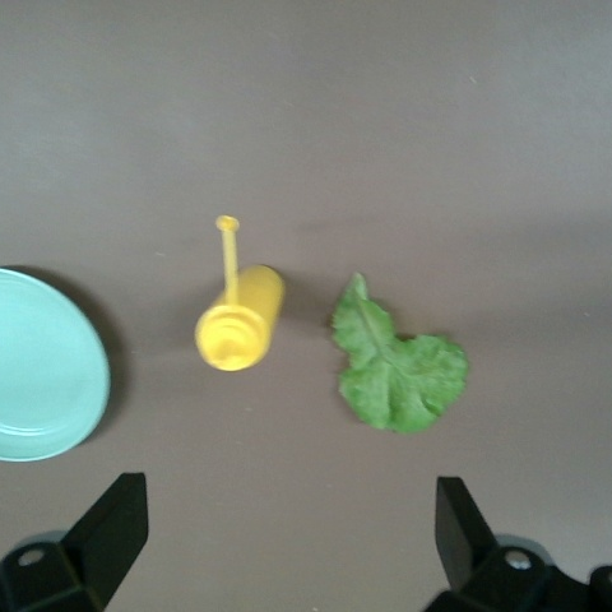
Looking at the yellow squeeze bottle, you'd find the gripper off to the right in this shot.
The sideways direction that takes the gripper toward the ruffled green lettuce leaf is right.
depth from camera, the ruffled green lettuce leaf vs the yellow squeeze bottle: farther
